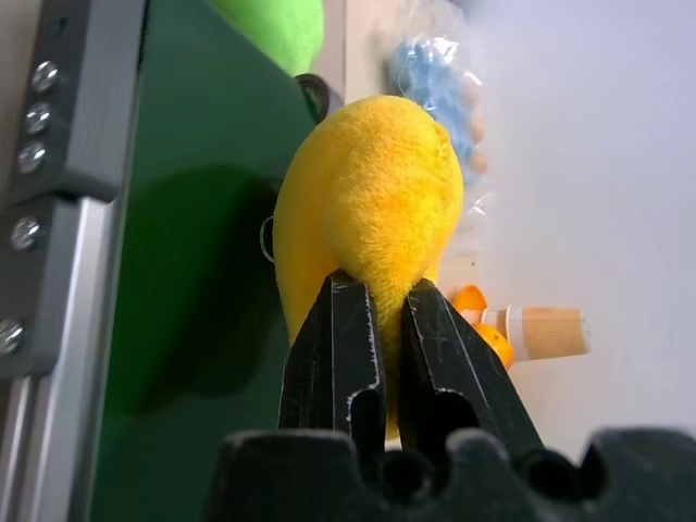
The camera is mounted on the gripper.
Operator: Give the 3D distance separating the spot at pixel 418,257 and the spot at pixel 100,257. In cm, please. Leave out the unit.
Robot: 7.3
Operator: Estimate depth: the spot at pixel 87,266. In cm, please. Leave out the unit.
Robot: 9.8
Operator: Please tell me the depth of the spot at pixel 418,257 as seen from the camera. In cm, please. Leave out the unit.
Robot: 9.1
